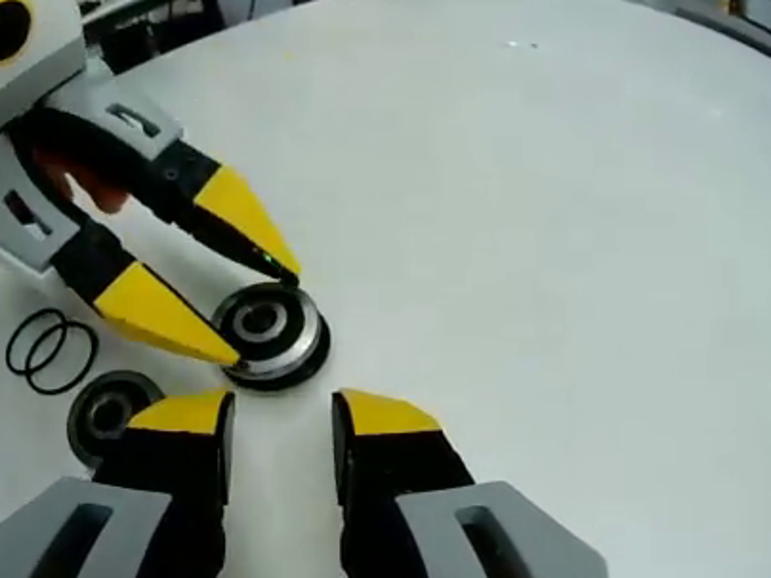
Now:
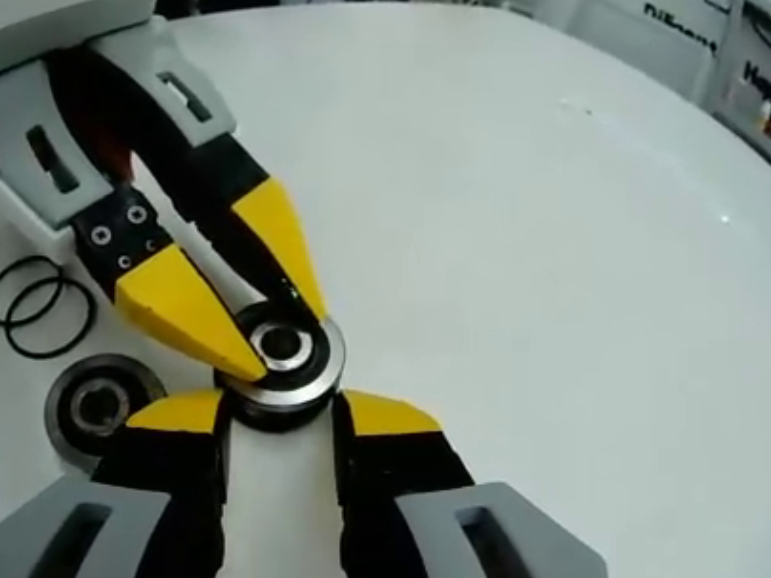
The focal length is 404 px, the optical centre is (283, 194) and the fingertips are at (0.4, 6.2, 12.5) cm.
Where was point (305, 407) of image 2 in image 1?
[286, 372]
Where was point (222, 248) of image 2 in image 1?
[201, 237]
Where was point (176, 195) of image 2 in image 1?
[153, 204]
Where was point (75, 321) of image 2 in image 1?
[82, 354]
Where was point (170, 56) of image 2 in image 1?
[112, 90]
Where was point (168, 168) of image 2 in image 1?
[141, 184]
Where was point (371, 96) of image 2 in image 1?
[319, 91]
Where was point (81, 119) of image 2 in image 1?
[44, 173]
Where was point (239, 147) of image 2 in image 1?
[191, 149]
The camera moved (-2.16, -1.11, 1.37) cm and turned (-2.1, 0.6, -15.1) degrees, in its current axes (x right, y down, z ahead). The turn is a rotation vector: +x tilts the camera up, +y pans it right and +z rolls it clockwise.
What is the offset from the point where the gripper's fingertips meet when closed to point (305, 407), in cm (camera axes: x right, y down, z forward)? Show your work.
Match in image 1: (286, 372)
Lens distortion: too large to triangulate
Depth by eye: about 10.8 cm
Right of the camera: about 0.7 cm
Down from the camera: about 6.3 cm
From the fingertips = (right, down, depth) - fingertips = (0.7, 6.3, 10.8) - (0.4, 6.2, 12.5) = (0.3, 0.1, -1.7) cm
Between the fingers? yes
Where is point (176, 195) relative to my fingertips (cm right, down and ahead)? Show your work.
Match in image 1: (153, 204)
Lens distortion: too large to triangulate
Depth by eye: about 13.9 cm
Right of the camera = (x - centre x) * depth / focal length = (176 - 283) * 13.9 / 404 = -3.7 cm
Down from the camera = (y - centre y) * depth / focal length = (195 - 194) * 13.9 / 404 = 0.0 cm
From the fingertips = (right, down, depth) - fingertips = (-3.7, 0.0, 13.9) - (0.4, 6.2, 12.5) = (-4.1, -6.2, 1.4) cm
Between the fingers? no
